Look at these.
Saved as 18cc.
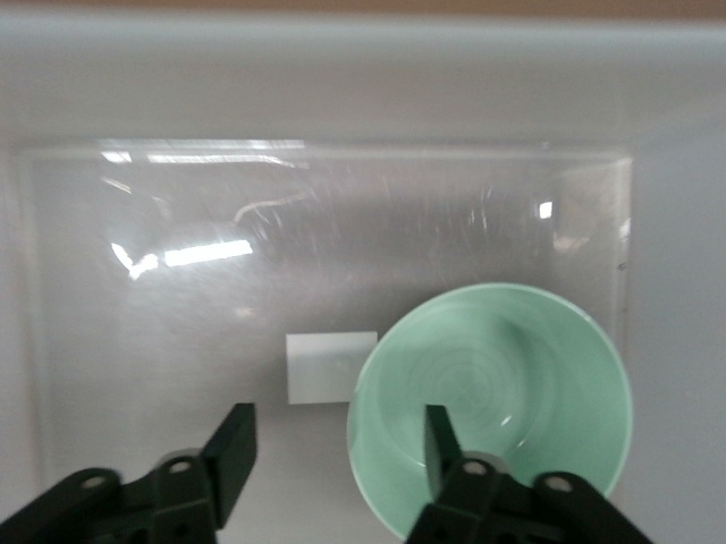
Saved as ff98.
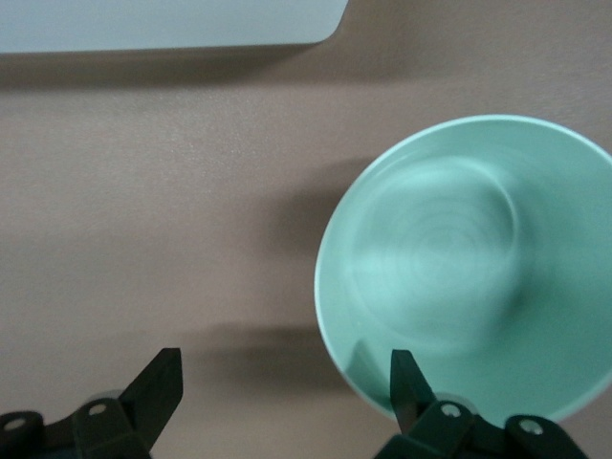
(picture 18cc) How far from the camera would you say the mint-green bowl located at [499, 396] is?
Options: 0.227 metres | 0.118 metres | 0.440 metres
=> 0.227 metres
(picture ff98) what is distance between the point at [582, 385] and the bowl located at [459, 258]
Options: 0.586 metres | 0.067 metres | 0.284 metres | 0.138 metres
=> 0.067 metres
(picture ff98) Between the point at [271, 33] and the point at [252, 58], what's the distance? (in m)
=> 0.013 metres
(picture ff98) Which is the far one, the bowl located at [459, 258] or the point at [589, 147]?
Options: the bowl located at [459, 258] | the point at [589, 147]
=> the bowl located at [459, 258]
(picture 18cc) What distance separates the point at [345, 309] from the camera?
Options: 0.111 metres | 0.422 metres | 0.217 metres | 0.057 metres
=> 0.217 metres
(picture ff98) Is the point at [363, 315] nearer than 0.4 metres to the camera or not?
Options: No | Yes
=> Yes
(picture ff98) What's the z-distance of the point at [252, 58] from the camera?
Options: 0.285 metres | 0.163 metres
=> 0.163 metres
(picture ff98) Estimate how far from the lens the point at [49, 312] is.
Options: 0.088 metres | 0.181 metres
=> 0.181 metres
